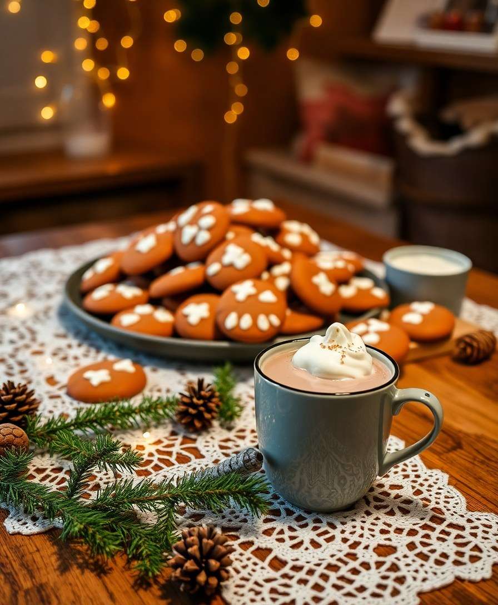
(1) How far away does the pine cone at pixel x=200, y=560 sit from the point where this was shot? Report lengths in cm. Roughly is fine. Digits only.
Solution: 61
(2) Kindly provide the distance between the ceramic mug at pixel x=330, y=434 and the gingerbread cookie at pixel x=106, y=381. Report lengths in cm. Roughly is fine. Digits only.
Solution: 24
(3) Find the distance between the mug handle at pixel x=424, y=440 and the hot chocolate at pixel x=327, y=364. Report lengths in cm. Roughly is fine. Digits only.
Solution: 8
(4) i need the depth for the hot chocolate at pixel x=327, y=364
Report lengths in cm. Roughly is fine. Digits only.
Solution: 65
(5) nearer the camera? the gingerbread cookie at pixel x=106, y=381 or the ceramic mug at pixel x=330, y=434
Solution: ceramic mug
(6) How far off is point x=313, y=462 from whoever took this picture? Report lengths in cm. Roughly is fine. Digits only.
Solution: 65
(7) Determine whether the mug handle at pixel x=424, y=440 or point x=446, y=288 is closer to the camera.
Solution: mug handle at pixel x=424, y=440
